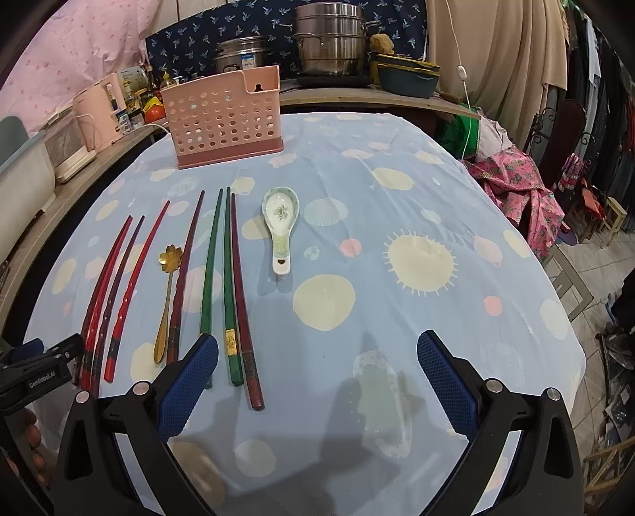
Looking through the camera, the spot at pixel column 455, row 451 is about 4.1in away.
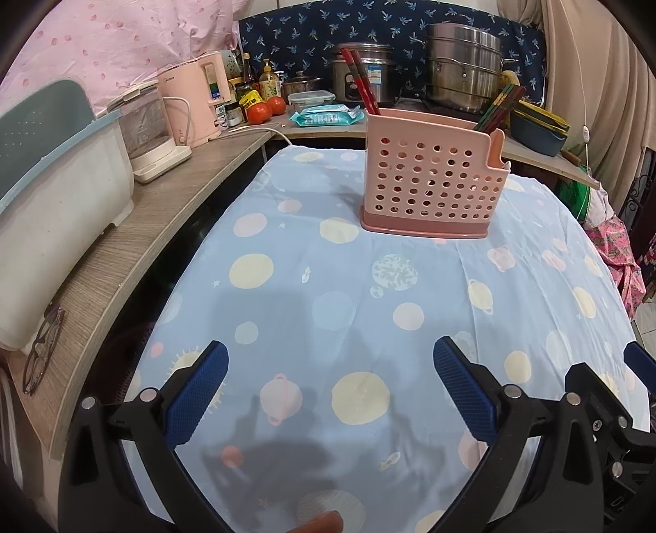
Looking through the camera, the spot at pixel column 436, row 215 is about 11.5in away.
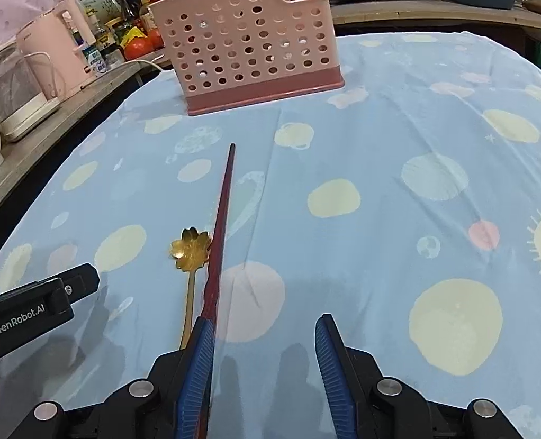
Looking through the camera, the spot at pixel column 459, row 275 is about 5.6in away.
